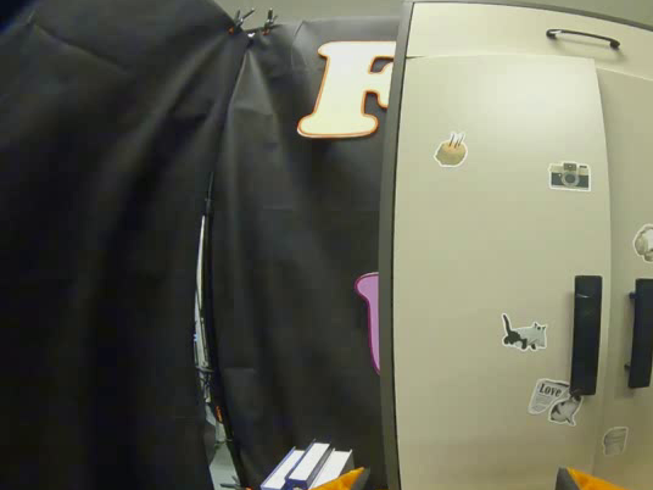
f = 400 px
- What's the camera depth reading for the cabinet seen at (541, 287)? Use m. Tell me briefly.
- Approximately 0.368 meters.
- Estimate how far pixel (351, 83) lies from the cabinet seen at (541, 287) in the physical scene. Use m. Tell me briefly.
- Roughly 0.685 meters in a straight line.
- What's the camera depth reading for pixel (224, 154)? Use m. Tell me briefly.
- 0.854 meters.
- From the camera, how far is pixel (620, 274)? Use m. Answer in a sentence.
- That's 0.340 meters.
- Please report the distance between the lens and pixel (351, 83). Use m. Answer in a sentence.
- Pixel (351, 83) sits about 0.829 meters away.
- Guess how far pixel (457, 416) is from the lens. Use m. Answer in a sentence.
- I'd say 0.382 meters.
